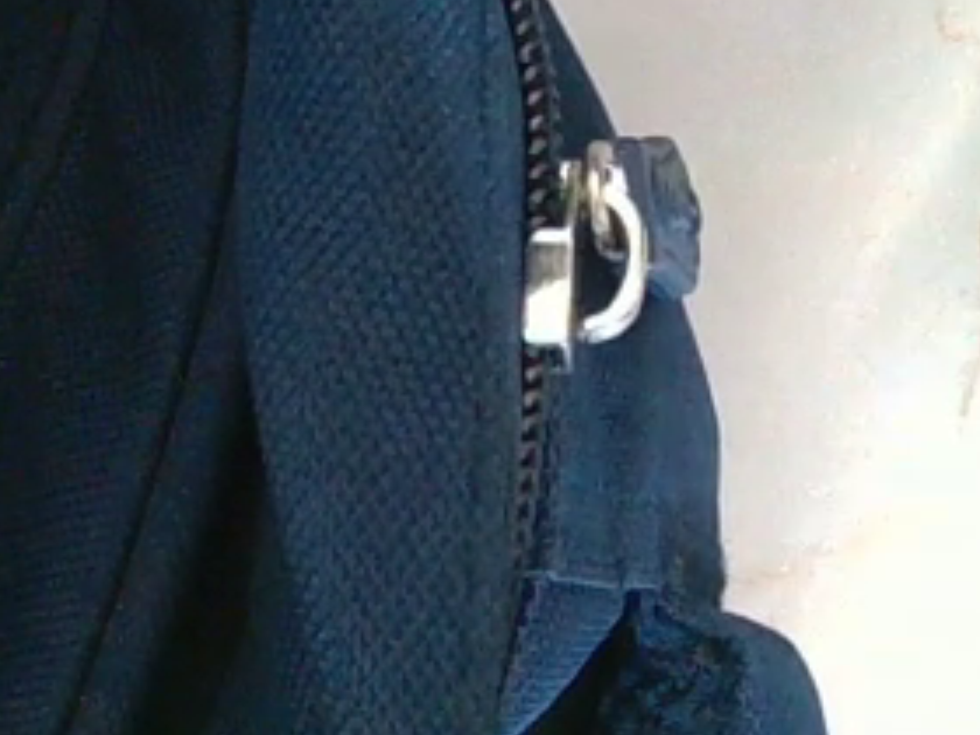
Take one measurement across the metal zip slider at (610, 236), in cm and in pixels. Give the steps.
Actual span ≈ 1.3 cm
Endpoints: (610, 141), (610, 341)
Apparent span = 341 − 141 = 200 px
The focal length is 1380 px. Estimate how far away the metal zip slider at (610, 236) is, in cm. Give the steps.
Distance = focal length × actual span / apparent span = 1380 × 1.3 / 200 = 9.0 cm
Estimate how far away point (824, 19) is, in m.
0.196
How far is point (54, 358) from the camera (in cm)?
10.9
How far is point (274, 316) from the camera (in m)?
0.076
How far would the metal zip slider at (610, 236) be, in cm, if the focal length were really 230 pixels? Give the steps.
Distance = focal length × actual span / apparent span = 230 × 1.3 / 200 = 1.5 cm
